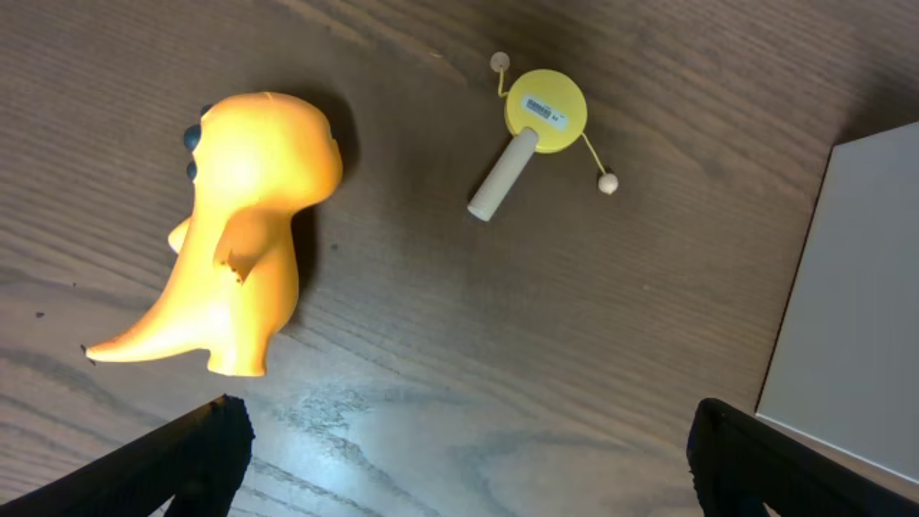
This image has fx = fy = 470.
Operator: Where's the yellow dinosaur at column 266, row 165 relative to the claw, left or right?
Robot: left
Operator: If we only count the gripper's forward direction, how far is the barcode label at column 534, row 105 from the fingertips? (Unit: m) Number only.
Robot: 0.218
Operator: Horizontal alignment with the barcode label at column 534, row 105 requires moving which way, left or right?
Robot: right
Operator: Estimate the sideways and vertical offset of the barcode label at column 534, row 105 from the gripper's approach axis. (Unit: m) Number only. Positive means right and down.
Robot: 0.042, -0.032
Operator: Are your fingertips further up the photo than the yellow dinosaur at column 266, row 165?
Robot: no
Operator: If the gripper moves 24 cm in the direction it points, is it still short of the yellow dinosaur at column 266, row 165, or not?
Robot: no
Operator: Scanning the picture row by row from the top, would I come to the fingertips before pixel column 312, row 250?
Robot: no
